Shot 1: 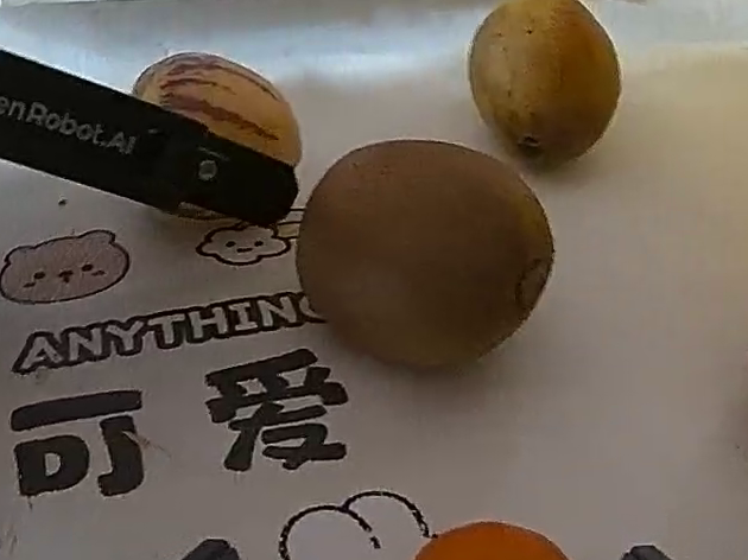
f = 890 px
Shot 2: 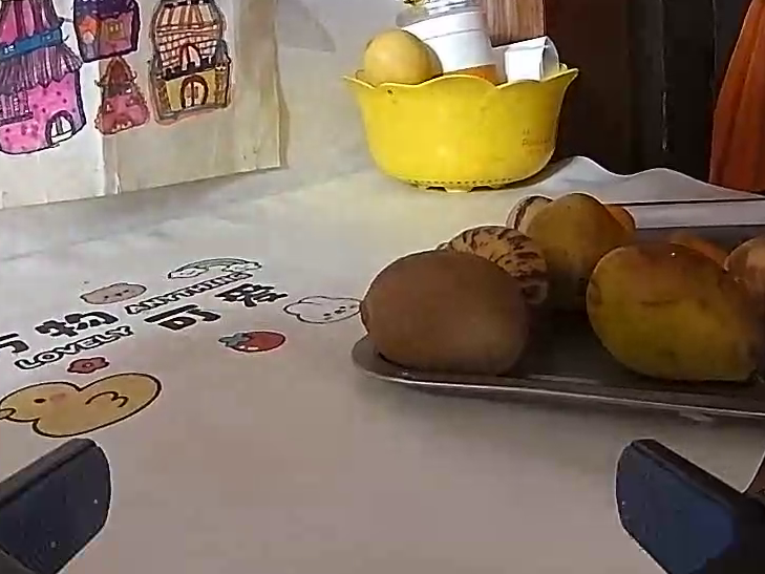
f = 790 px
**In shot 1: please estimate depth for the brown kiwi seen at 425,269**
I'd estimate 7.5 inches.

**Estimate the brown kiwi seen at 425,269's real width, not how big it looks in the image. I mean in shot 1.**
Something like 2.3 inches.

